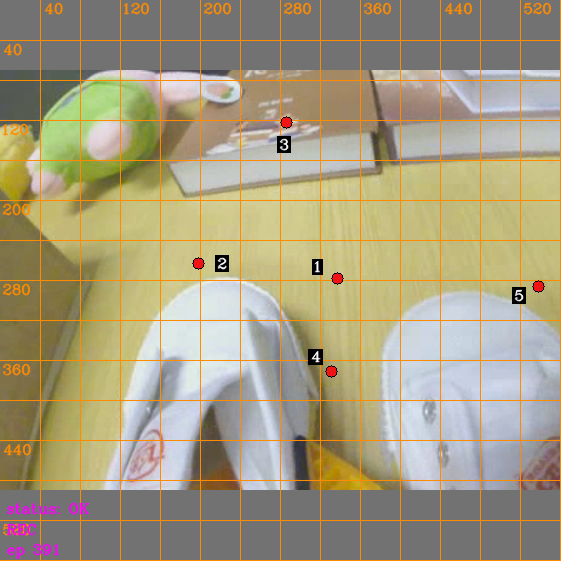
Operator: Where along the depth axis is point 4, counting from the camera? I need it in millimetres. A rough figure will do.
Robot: 202 mm
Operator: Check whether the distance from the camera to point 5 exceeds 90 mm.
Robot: yes
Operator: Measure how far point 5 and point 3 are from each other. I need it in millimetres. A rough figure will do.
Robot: 225 mm
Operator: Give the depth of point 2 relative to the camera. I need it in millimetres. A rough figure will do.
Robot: 275 mm
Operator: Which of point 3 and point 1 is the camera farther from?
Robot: point 3
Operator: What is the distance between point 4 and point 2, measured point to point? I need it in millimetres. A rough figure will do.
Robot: 126 mm
